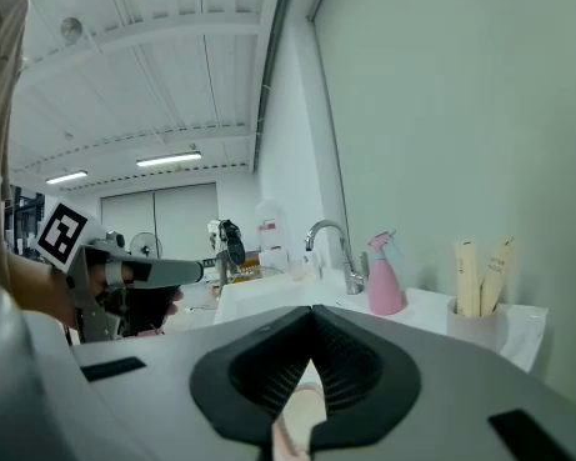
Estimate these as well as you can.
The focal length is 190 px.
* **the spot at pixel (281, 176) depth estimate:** 1.77 metres
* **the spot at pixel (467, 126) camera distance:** 0.30 metres
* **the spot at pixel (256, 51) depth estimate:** 1.36 metres
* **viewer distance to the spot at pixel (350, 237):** 0.93 metres
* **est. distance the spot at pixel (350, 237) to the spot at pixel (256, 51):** 1.91 metres
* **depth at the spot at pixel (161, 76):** 1.63 metres
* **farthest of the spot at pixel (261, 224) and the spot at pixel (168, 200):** the spot at pixel (168, 200)
